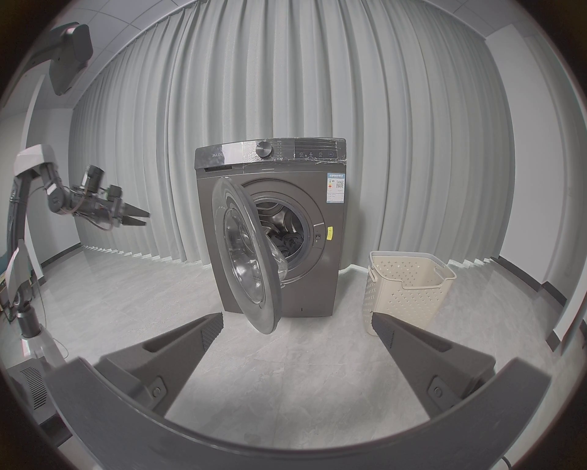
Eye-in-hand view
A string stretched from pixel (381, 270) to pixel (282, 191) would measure 0.64 m.
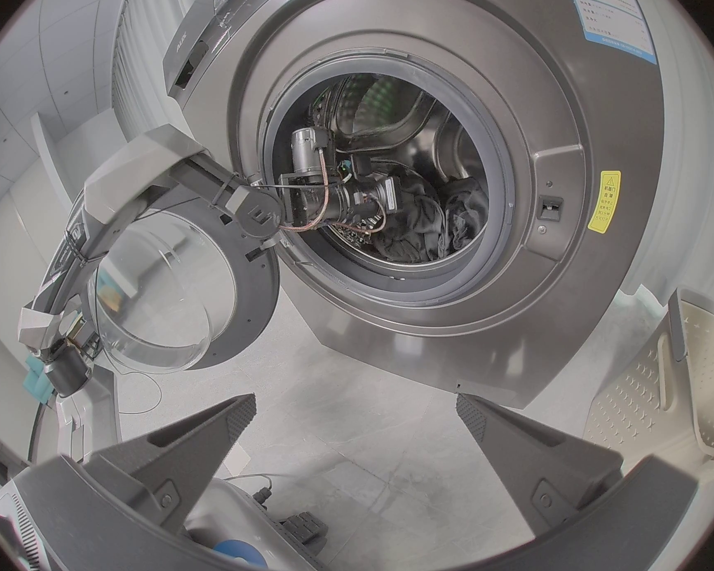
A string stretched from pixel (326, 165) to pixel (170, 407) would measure 1.10 m.
